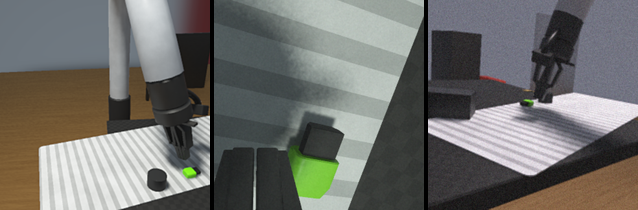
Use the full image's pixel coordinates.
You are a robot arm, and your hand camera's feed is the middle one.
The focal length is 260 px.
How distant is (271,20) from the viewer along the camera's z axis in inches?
4.08

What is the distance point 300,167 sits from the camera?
0.371 feet

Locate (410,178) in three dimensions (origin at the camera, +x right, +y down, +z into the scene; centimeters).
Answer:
(5.2, 4.3, 16.5)

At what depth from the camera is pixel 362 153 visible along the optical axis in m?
0.143

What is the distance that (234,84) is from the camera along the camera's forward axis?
4.10 inches

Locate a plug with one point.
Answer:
[315, 160]

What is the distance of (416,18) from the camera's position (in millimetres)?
132

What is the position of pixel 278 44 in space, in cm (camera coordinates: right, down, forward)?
(-1.7, -2.6, 10.7)

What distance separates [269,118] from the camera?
11.5cm

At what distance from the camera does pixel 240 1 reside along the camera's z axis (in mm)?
96

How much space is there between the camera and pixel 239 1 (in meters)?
0.096
